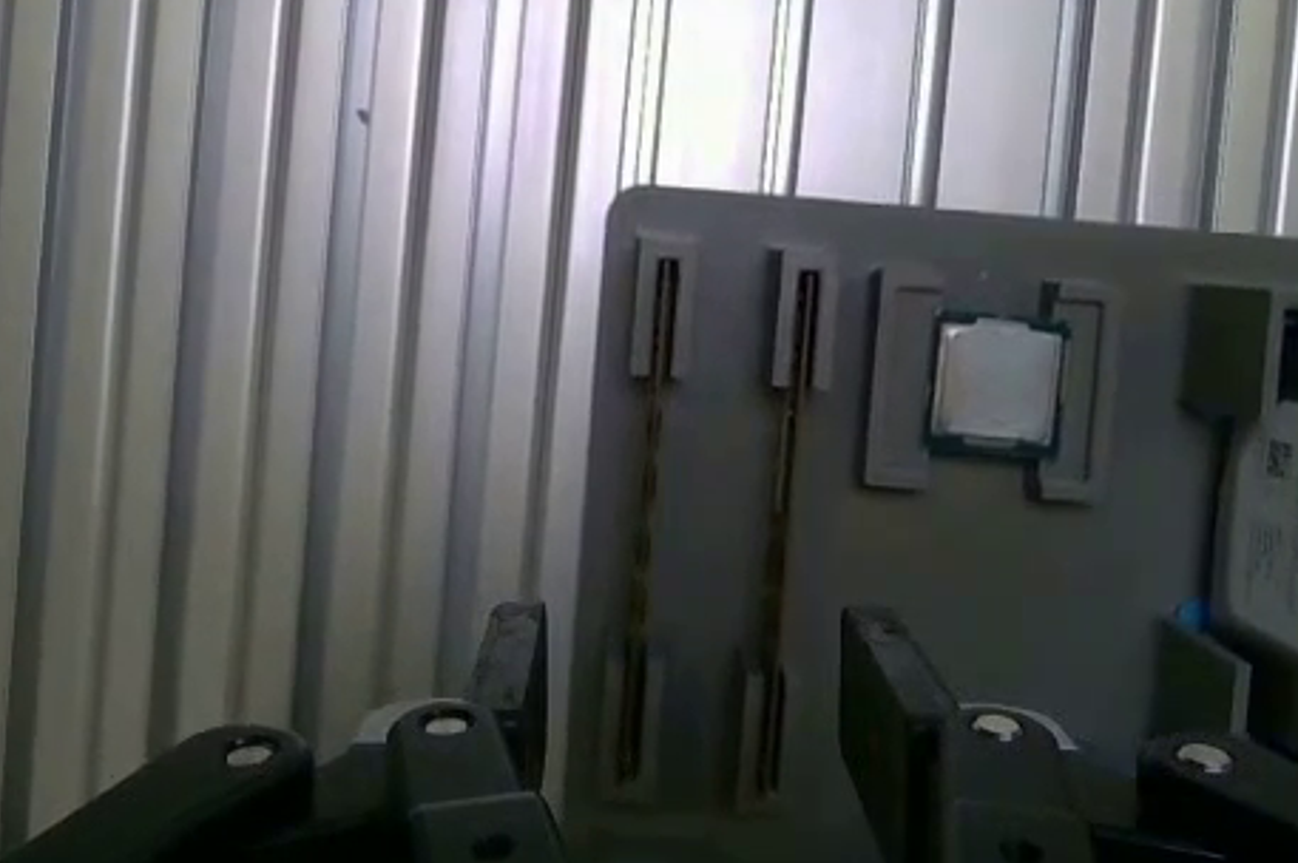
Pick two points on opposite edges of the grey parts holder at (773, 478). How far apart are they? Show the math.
True size ≈ 16.5 cm
Edge pixels: (584, 551), (1181, 598)
Apparent size = √((1181 - 584)² + (598 - 551)²) = 599 px
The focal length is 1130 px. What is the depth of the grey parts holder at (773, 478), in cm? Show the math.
Depth = focal length × true size / apparent size = 1130 × 16.5 / 599 = 31.1 cm
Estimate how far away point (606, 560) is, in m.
0.305
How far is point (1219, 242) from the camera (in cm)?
30.4
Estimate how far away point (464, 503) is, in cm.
31.2
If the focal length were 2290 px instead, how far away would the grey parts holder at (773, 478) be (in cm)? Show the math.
Depth = focal length × true size / apparent size = 2290 × 16.5 / 599 = 63.1 cm
